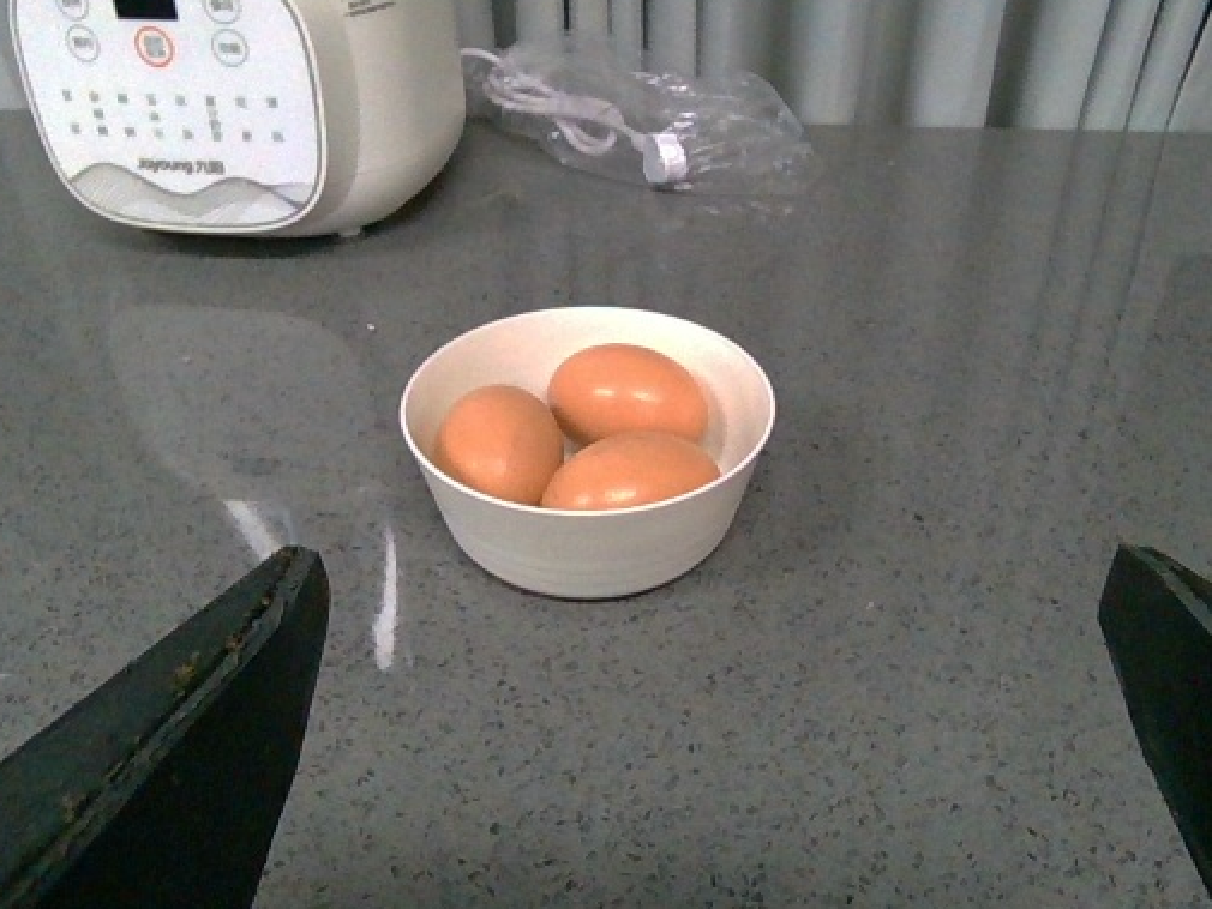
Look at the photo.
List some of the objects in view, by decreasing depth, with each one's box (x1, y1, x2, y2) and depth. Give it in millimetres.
white power cable: [461, 48, 646, 156], 641 mm
clear plastic bag: [463, 36, 818, 197], 638 mm
brown egg: [547, 343, 708, 444], 321 mm
brown egg: [432, 384, 564, 506], 291 mm
brown egg: [542, 432, 720, 511], 275 mm
white bowl: [401, 307, 775, 600], 270 mm

